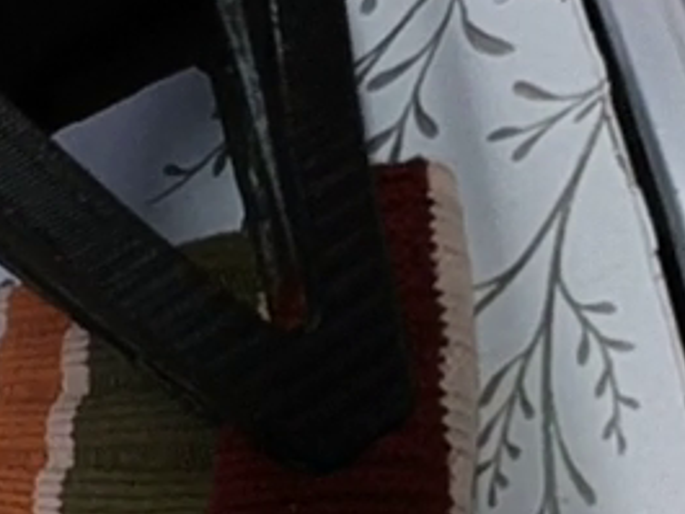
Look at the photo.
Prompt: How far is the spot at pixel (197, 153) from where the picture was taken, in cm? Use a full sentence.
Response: The spot at pixel (197, 153) appears at a camera distance of 15.6 cm.

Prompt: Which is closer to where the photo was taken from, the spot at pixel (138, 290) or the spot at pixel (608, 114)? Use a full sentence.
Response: Of the spot at pixel (138, 290) and the spot at pixel (608, 114), the one in front from the camera's view is the spot at pixel (138, 290).

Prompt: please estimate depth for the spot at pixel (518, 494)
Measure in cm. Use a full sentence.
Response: Looking through the camera, the spot at pixel (518, 494) is about 10.9 cm away.

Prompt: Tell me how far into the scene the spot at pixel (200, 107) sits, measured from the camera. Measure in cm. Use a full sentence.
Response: The distance between the lens and the spot at pixel (200, 107) is 16.0 cm.

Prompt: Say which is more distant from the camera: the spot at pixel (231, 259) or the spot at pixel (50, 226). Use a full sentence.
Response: Out of the spot at pixel (231, 259) and the spot at pixel (50, 226), the one further from the camera is the spot at pixel (231, 259).

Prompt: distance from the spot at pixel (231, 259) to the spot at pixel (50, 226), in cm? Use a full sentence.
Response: The vector from the spot at pixel (231, 259) to the spot at pixel (50, 226) has a length of 5.7 cm.

